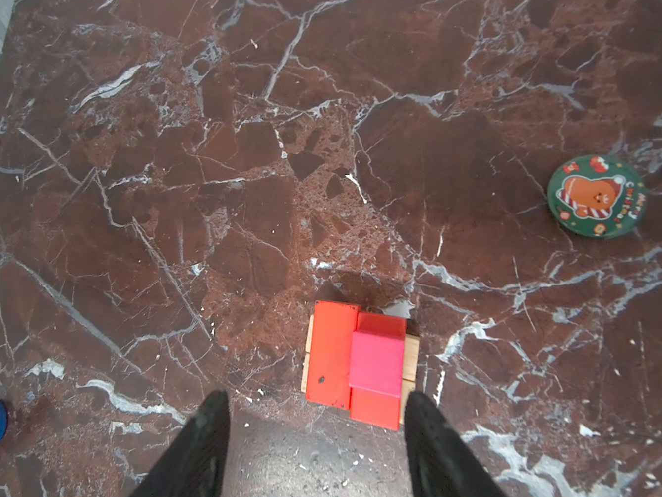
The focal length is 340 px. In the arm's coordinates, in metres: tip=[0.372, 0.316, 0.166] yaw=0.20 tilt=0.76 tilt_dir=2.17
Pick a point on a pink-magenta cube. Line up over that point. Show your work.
Pink-magenta cube: pixel (376, 371)
Spot straight below the gripper: (374, 350)
Error right in the picture ≈ 0.001 m
Error up in the picture ≈ -0.011 m
Picture right, in the arm's axes = (cos(yaw), sin(yaw)) = (cos(0.20), sin(0.20)) = (0.980, 0.199)
Picture up, in the arm's axes = (-sin(yaw), cos(yaw)) = (-0.199, 0.980)
Move = error right × picture right + error up × picture up = 0.001 × (0.980, 0.199) + (-0.011) × (-0.199, 0.980) = (0.003, -0.011) m
New position = tip + move = (0.372, 0.316) + (0.003, -0.011) = (0.375, 0.305) m
Length of the move = √(0.003² + (-0.011)²) = 0.011 m
Lined up already (within 0.02 m)? 0.011 < 0.02, so yes
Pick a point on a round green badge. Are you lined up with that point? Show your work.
Round green badge: pixel (597, 193)
Spot straight below the gripper: (374, 350)
Error right in the picture ≈ 0.134 m
Error up in the picture ≈ 0.084 m
Picture right, in the arm's axes = (cos(yaw), sin(yaw)) = (cos(0.20), sin(0.20)) = (0.980, 0.199)
Picture up, in the arm's axes = (-sin(yaw), cos(yaw)) = (-0.199, 0.980)
Move = error right × picture right + error up × picture up = 0.134 × (0.980, 0.199) + 0.084 × (-0.199, 0.980) = (0.115, 0.109) m
New position = tip + move = (0.372, 0.316) + (0.115, 0.109) = (0.487, 0.425) m
Length of the move = √(0.115² + 0.109²) = 0.158 m
Lined up (within 0.02 m)? 0.158 ≥ 0.02, so no
